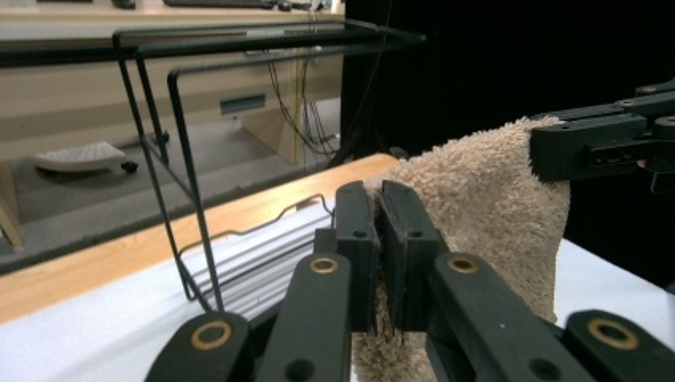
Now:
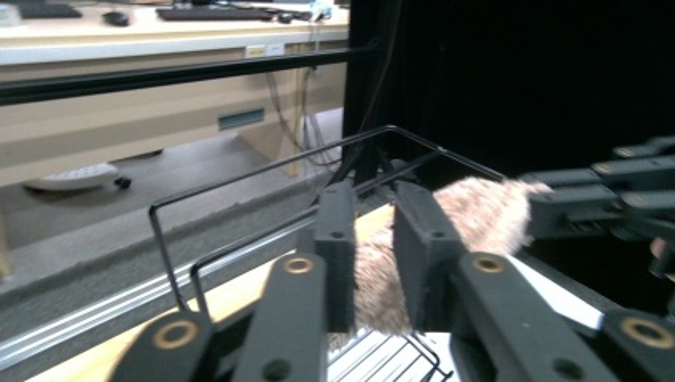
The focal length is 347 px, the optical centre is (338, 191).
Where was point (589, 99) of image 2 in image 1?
[576, 73]
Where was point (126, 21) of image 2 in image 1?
[134, 5]
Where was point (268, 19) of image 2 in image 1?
[269, 8]
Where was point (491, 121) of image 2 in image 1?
[483, 102]
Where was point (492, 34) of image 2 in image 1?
[483, 15]
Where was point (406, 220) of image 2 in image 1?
on the gripper
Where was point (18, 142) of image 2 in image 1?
[31, 116]
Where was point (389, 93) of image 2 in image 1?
[385, 77]
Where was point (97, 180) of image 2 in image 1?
[105, 163]
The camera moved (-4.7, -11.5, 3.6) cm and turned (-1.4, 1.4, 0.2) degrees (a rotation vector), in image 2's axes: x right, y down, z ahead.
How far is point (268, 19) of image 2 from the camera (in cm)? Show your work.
Match in image 1: (269, 8)
Lens distortion: small
Without the rotation = (269, 8) rotated by (1.4, -1.4, -0.2) degrees = (258, -4)
Disparity in y = -4 - 19 = -23 px
Pixels from centre = -4 - 191 = -195 px
Depth = (focal length * move down - pixels from centre * move ahead) / disparity = (347 * (-11.5) - (-195) * 3.6) / (-23) = (-3990.5 - (-702)) / (-23) = -3288.5 / (-23) = 143.0 cm
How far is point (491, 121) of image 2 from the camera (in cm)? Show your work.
Match in image 1: (483, 102)
Lens distortion: small
Without the rotation = (483, 102) rotated by (1.4, -1.4, -0.2) degrees = (474, 93)
Disparity in y = 93 - 121 = -28 px
Pixels from centre = 93 - 191 = -98 px
Depth = (focal length * move down - pixels from centre * move ahead) / disparity = (347 * (-11.5) - (-98) * 3.6) / (-28) = (-3990.5 - (-352.8)) / (-28) = -3637.7 / (-28) = 129.9 cm
